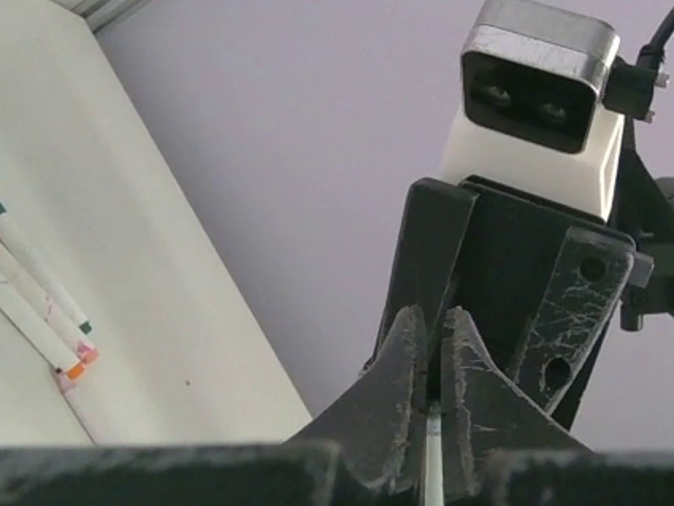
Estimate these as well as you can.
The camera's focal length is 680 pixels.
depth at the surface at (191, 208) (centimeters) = 74.9
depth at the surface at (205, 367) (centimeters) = 59.3
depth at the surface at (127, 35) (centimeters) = 83.2
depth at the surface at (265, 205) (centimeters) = 78.4
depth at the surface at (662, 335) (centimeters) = 66.1
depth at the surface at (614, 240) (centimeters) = 19.0
